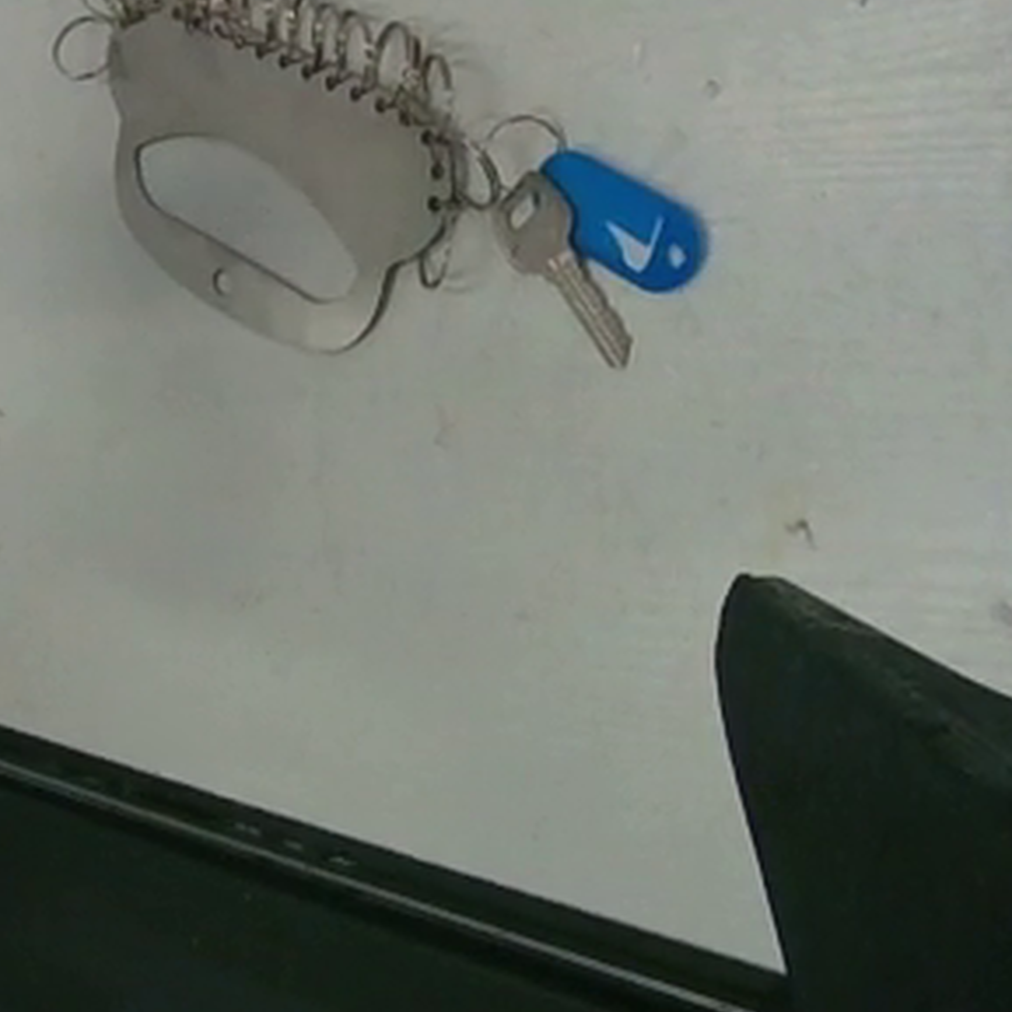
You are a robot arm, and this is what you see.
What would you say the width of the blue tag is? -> 0.022 metres
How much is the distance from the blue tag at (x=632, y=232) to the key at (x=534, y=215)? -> 0.028 metres
